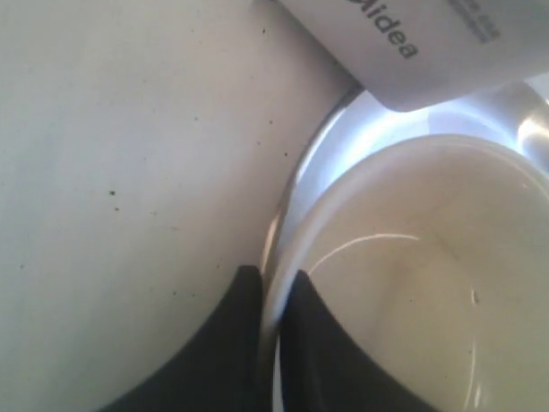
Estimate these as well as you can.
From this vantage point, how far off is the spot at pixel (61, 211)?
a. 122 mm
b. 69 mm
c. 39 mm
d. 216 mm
a.
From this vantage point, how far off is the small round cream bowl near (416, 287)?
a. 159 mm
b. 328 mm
a.
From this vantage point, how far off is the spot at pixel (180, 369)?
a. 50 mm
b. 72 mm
b.
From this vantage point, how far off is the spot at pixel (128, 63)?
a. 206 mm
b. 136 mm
b.
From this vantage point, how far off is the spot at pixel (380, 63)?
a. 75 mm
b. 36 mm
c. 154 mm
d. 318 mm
c.
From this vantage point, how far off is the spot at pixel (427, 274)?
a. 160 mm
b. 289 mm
a.
